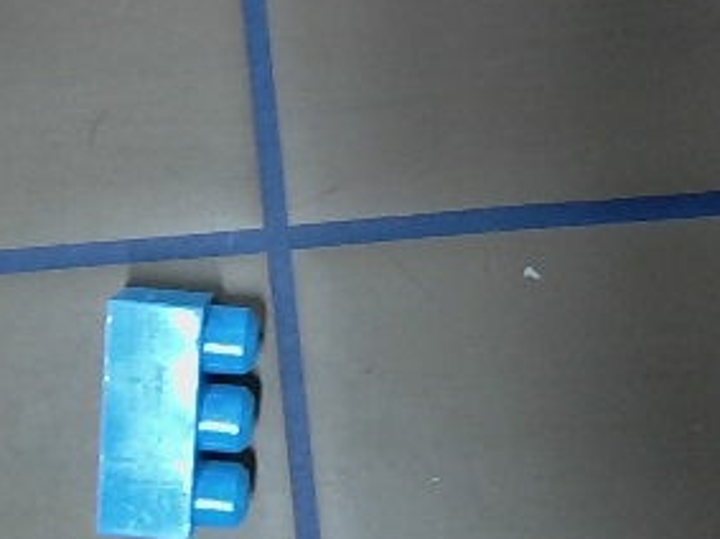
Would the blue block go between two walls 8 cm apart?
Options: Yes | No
Yes
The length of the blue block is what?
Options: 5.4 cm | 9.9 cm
9.9 cm
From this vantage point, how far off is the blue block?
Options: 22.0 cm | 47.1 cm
47.1 cm
